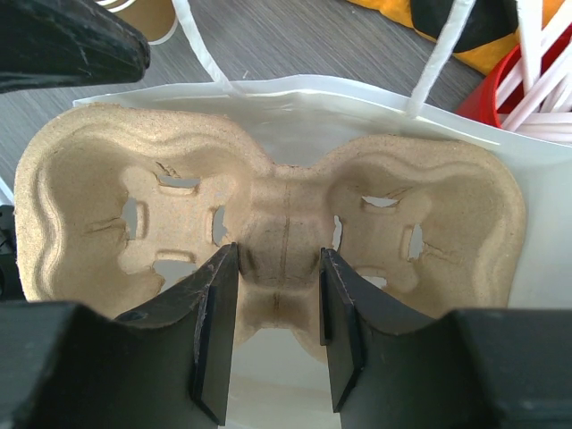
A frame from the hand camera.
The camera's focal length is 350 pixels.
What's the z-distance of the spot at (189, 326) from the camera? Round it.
The camera is 7 centimetres from the spot at (189, 326).

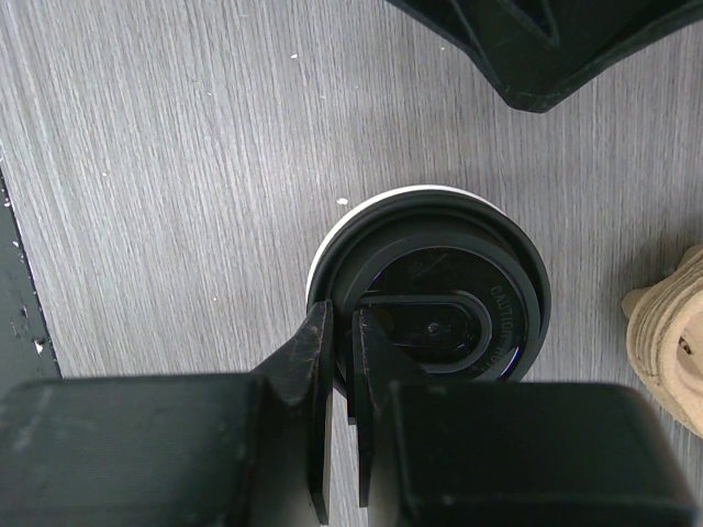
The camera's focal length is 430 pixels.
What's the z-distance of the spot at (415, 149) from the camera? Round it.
The camera is 24 centimetres from the spot at (415, 149).

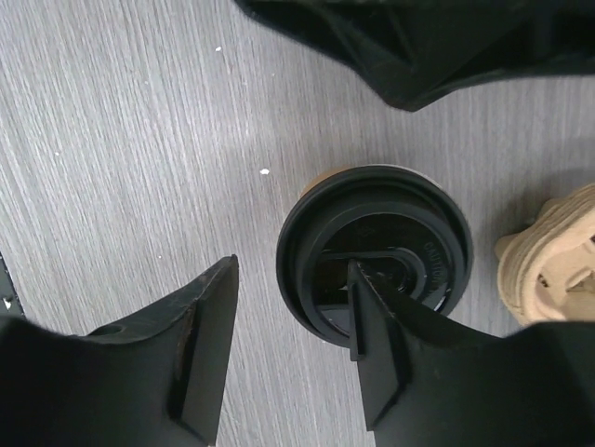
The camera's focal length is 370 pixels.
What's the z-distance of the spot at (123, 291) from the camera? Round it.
The camera is 27 centimetres from the spot at (123, 291).

